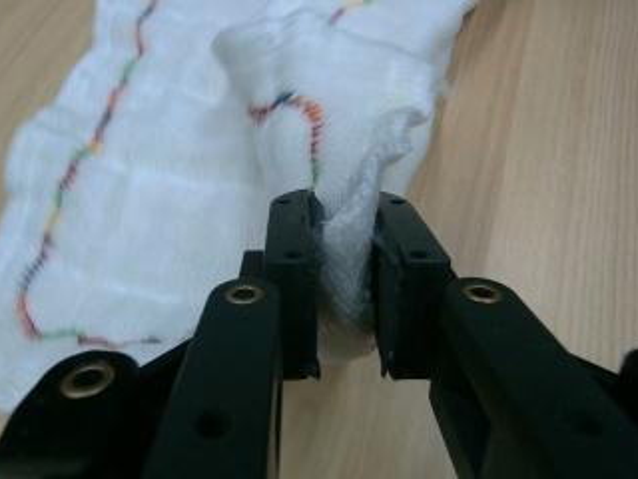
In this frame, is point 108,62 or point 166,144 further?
point 108,62

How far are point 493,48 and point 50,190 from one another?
209 mm

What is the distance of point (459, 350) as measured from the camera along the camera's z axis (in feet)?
0.229

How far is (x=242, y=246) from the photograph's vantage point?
0.164 m

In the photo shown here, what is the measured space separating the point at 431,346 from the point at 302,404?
0.068m

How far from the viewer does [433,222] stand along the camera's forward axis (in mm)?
164

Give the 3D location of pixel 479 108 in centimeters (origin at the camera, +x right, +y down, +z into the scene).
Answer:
(6.9, -5.6, 18.7)

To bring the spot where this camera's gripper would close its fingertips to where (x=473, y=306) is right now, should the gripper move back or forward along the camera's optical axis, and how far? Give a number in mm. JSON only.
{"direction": "back", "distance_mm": 35}

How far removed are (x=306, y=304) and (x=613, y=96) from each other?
179 mm

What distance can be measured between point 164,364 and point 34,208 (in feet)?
0.485

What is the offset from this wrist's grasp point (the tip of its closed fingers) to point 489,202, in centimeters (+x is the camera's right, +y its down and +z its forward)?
(6.3, -0.9, 5.8)

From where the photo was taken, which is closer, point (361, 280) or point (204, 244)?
point (361, 280)

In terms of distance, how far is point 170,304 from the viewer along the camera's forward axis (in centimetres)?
15.6

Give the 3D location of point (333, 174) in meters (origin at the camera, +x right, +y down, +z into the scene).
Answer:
(0.004, -0.017, 0.112)

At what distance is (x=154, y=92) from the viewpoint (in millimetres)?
203

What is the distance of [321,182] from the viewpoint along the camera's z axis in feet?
0.370

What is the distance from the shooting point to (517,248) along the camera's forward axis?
15.7cm

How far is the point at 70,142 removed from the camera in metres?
0.194

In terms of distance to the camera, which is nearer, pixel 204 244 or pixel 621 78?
pixel 204 244

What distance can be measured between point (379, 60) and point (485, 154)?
0.217ft

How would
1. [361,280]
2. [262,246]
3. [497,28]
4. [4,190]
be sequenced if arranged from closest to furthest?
[361,280] < [262,246] < [4,190] < [497,28]

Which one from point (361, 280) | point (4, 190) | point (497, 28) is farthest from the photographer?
point (497, 28)

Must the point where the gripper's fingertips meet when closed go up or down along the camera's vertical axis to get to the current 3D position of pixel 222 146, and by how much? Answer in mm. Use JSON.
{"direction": "up", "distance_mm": 36}

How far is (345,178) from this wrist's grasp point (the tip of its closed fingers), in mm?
12

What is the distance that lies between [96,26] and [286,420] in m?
0.224

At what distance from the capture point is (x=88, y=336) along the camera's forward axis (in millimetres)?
152

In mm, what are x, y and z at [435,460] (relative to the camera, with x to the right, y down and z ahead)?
(34, 65, 128)
